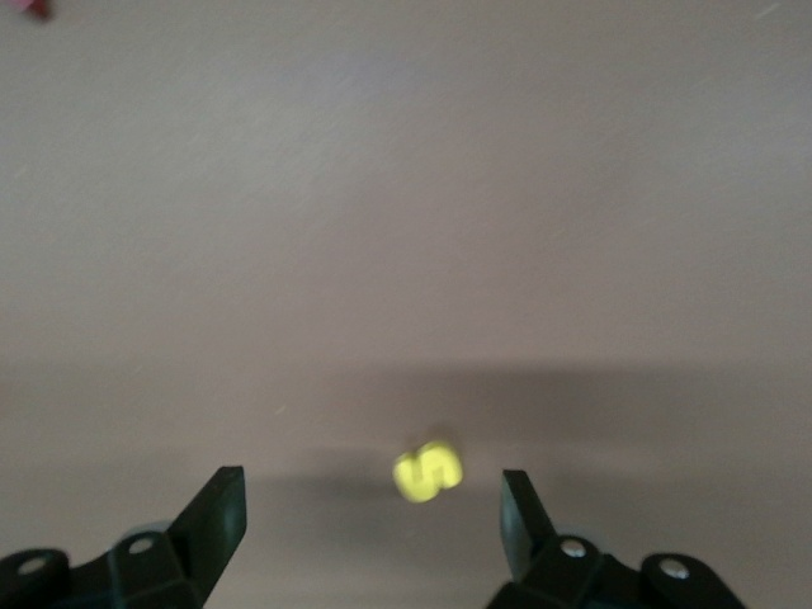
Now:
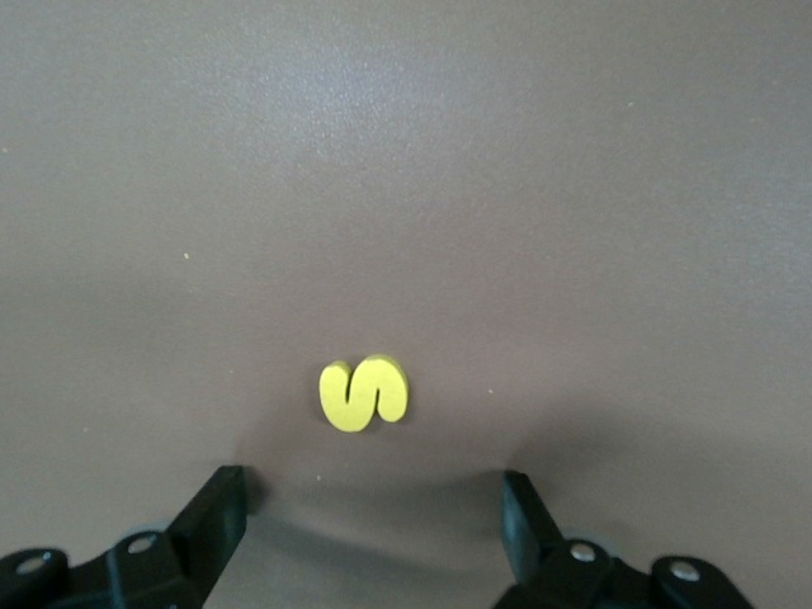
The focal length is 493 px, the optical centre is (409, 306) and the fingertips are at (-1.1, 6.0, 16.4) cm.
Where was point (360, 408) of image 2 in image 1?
[427, 483]
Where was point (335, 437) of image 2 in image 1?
[410, 507]
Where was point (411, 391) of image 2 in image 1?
[465, 463]
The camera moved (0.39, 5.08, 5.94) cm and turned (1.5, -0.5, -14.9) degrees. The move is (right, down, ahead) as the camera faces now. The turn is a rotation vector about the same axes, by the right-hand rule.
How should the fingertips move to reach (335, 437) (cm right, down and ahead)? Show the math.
Same point in image 1: (410, 507)
Lens distortion: small
Corrected for the turn = (410, 507) rotated by (-1.5, 0.5, 14.9) degrees = (360, 516)
Parallax in y = 516 − 437 = 79 px
Pixels from centre = 516 − 306 = 210 px
Depth = (focal length × move down − pixels from centre × move ahead) ÷ parallax = (493 × 5.08 − 210 × 5.94) ÷ 79 = (2504.44 − 1247.4) ÷ 79 = 1257.04 ÷ 79 = 15.9 cm
Right of the camera = (x − centre x) × depth ÷ focal length = (335 − 409) × 15.9 ÷ 493 = -2.4 cm
Down from the camera = (y − centre y) × depth ÷ focal length = (437 − 306) × 15.9 ÷ 493 = 4.2 cm
Offset = (right, down, depth) − fingertips = (-2.4, 4.2, 15.9) − (-1.1, 6.0, 16.4) = (-1.3, -1.8, -0.5) cm
Would closing now pinch that exact spot? no
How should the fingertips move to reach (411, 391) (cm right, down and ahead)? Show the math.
Same point in image 1: (465, 463)
Lens distortion: small
Corrected for the turn = (465, 463) rotated by (-1.5, 0.5, 14.9) degrees = (425, 487)
Parallax in y = 487 − 391 = 96 px
Pixels from centre = 487 − 306 = 181 px
Depth = (focal length × move down − pixels from centre × move ahead) ÷ parallax = (493 × 5.08 − 181 × 5.94) ÷ 96 = (2504.44 − 1075.14) ÷ 96 = 1429.3 ÷ 96 = 14.9 cm
Right of the camera = (x − centre x) × depth ÷ focal length = (411 − 409) × 14.9 ÷ 493 = 0.1 cm
Down from the camera = (y − centre y) × depth ÷ focal length = (391 − 306) × 14.9 ÷ 493 = 2.6 cm
Offset = (right, down, depth) − fingertips = (0.1, 2.6, 14.9) − (-1.1, 6.0, 16.4) = (1.2, -3.4, -1.5) cm
Would closing now pinch that exact spot? no
